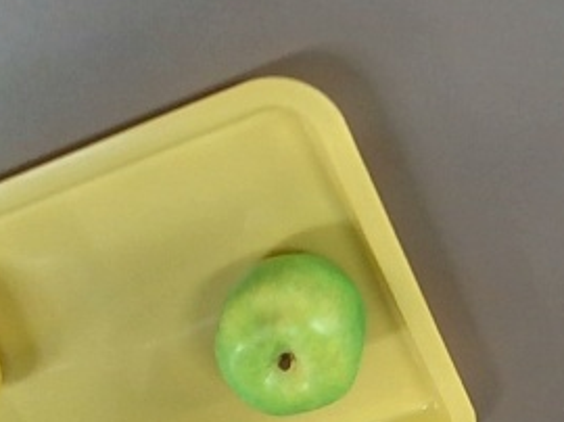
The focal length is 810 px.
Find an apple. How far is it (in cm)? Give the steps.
Pixel: (293, 331)
Edges: (278, 414), (304, 253)
Size in pixels = √((304 − 278)² + (414 − 253)²) = 163 px
Actual size ≈ 8.3 cm
Distance from the camera = focal length × actual size ÷ size in pixels = 810 × 8.3 ÷ 163 = 41.2 cm
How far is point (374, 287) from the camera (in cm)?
45.9
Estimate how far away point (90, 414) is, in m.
0.50
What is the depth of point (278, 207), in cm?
43.9
